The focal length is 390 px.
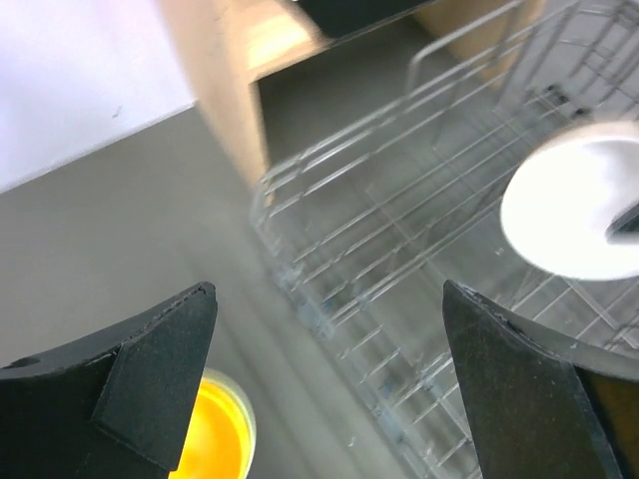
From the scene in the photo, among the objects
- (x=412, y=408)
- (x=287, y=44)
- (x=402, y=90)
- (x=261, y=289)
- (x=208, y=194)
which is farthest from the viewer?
(x=402, y=90)

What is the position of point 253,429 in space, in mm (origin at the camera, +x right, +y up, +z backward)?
(-62, -164, -335)

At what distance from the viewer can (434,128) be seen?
545mm

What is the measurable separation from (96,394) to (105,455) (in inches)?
0.58

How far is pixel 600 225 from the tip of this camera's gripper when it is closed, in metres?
0.220

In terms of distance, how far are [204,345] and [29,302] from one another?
1.369ft

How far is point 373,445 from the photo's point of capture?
0.385 meters

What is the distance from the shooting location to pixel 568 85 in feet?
1.772

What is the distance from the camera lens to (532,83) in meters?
0.582

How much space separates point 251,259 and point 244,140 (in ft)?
0.471

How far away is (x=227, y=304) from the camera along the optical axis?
43.8 centimetres

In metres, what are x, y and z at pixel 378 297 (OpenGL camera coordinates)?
(0.062, -0.066, -0.445)

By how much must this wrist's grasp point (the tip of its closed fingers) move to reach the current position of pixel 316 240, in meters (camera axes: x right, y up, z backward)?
(-0.011, 0.018, -0.323)

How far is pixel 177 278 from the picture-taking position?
448 millimetres

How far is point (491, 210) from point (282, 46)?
1.079ft

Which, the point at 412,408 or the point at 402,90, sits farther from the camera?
the point at 402,90

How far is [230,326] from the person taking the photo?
1.404 feet

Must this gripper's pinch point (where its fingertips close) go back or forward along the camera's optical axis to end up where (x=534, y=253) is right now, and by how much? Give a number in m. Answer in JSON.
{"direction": "forward", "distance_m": 0.147}

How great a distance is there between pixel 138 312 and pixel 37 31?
11.78 inches

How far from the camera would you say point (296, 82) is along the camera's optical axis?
570mm

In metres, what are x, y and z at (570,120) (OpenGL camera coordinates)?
(0.348, 0.170, -0.545)

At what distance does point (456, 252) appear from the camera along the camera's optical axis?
1.543 feet

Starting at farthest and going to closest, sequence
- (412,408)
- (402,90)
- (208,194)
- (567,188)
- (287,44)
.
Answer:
(402,90) → (208,194) → (412,408) → (287,44) → (567,188)

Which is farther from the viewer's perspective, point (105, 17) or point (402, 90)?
point (402, 90)

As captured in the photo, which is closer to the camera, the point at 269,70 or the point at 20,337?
the point at 269,70

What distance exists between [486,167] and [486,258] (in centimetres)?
13.3

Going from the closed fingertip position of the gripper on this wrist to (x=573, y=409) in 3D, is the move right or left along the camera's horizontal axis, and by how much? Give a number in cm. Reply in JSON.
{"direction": "right", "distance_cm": 4.3}
